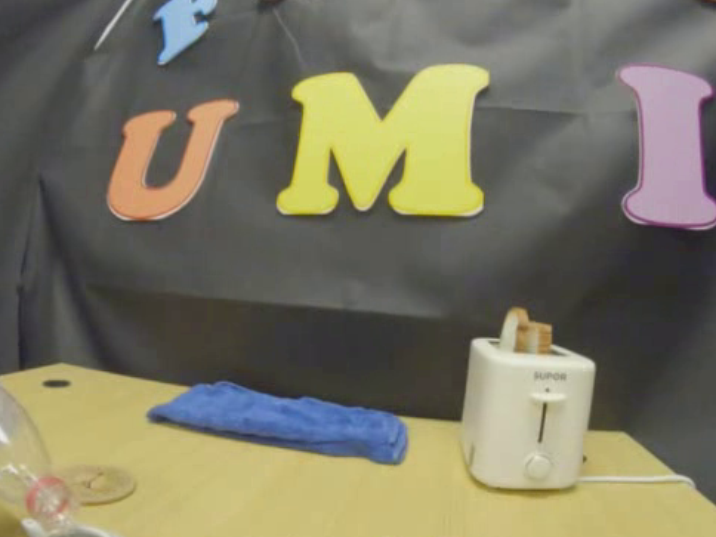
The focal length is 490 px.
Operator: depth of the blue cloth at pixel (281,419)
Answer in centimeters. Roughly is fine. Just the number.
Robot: 61
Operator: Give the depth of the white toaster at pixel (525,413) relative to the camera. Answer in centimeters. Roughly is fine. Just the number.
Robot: 44
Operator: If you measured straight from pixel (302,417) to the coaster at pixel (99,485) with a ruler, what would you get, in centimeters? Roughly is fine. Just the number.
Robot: 32
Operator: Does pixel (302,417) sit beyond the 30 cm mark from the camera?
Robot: yes
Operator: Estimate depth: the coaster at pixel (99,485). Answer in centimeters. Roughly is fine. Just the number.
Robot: 36
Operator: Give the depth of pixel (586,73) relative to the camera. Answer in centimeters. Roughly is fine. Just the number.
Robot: 65
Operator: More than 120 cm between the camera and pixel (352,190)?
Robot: no
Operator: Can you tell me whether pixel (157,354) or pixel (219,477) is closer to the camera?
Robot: pixel (219,477)
